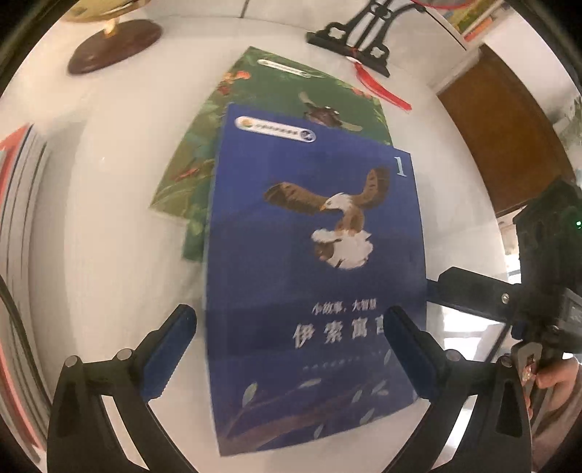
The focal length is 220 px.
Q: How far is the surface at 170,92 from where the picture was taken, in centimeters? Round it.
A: 14
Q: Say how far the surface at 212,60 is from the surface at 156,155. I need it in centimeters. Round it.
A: 14
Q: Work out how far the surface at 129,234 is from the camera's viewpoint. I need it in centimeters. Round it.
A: 11
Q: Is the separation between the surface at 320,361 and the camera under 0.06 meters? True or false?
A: false
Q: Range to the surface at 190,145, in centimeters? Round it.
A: 13
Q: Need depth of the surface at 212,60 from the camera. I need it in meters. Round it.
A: 0.17
